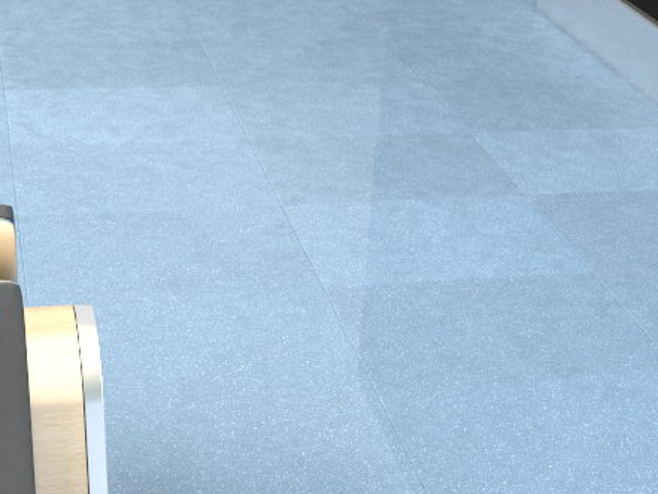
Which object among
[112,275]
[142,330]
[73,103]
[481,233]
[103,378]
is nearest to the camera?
[103,378]

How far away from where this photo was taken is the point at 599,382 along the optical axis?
3.04 m

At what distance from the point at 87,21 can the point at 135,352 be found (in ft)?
8.11

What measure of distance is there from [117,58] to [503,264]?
190 cm

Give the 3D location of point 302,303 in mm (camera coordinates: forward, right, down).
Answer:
(3275, -67, 141)

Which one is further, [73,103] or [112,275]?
[73,103]

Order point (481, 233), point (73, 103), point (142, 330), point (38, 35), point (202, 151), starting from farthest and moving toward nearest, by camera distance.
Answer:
point (38, 35) → point (73, 103) → point (202, 151) → point (481, 233) → point (142, 330)

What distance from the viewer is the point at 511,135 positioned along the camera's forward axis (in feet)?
14.4

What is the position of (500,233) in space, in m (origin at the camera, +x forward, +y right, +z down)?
(3.72, 0.48, -0.04)

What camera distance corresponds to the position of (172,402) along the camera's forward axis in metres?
2.84

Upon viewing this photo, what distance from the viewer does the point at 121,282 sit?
3.31m

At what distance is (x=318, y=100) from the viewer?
4.56m

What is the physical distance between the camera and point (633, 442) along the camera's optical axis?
111 inches

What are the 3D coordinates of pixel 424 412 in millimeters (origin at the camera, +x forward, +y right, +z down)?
(2876, 208, 361)

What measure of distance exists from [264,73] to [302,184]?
37.6 inches

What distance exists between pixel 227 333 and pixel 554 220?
1165 millimetres

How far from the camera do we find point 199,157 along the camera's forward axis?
405cm

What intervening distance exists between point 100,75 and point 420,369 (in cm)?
209

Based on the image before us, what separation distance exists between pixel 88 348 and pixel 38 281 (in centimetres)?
180

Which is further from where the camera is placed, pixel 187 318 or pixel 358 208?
pixel 358 208

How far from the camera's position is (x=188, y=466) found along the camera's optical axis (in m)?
2.64

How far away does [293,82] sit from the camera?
4.71m

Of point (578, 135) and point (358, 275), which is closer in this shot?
point (358, 275)
